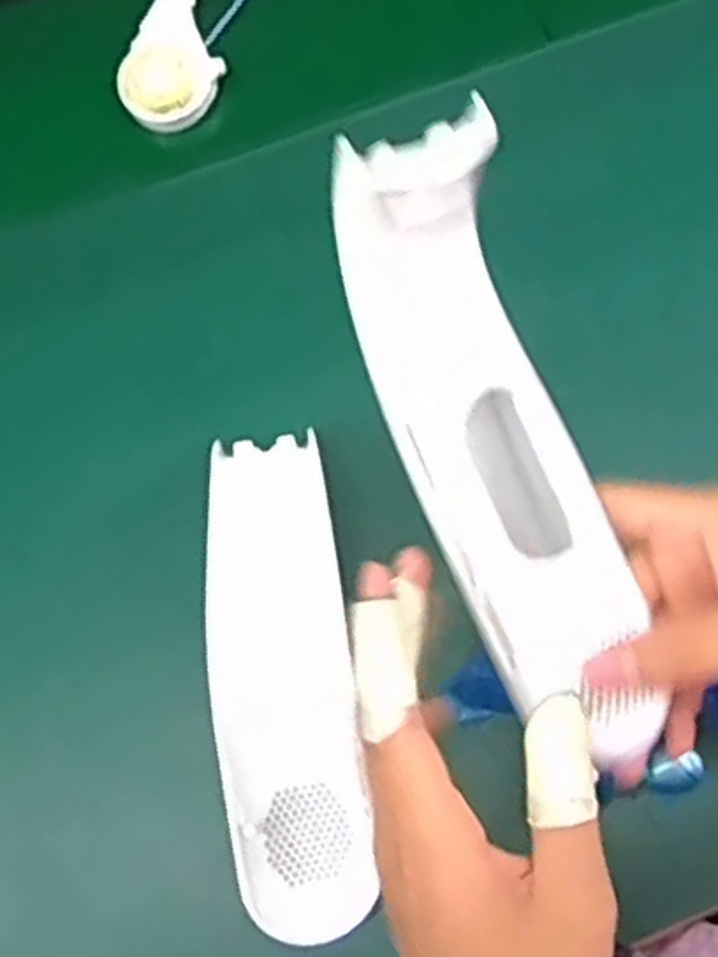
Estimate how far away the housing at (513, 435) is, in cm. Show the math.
Opposite edges: (408, 142), (601, 765)
True span ≈ 19.6 cm
Apparent span = sqrt((601 - 408)^2 + (765 - 142)^2) = 652 px
Focal length ≈ 1050 px
Distance from the camera = focal length * true span / apparent span = 1050 * 19.6 / 652 = 31.6 cm
